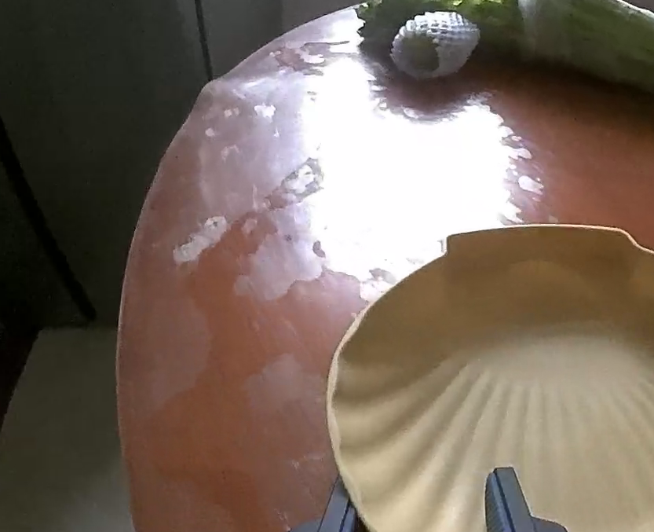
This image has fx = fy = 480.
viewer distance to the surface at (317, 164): 259 mm.
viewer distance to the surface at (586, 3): 306 mm.
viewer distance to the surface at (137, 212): 965 mm.
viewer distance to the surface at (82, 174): 904 mm.
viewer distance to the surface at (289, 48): 434 mm.
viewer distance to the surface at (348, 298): 184 mm.
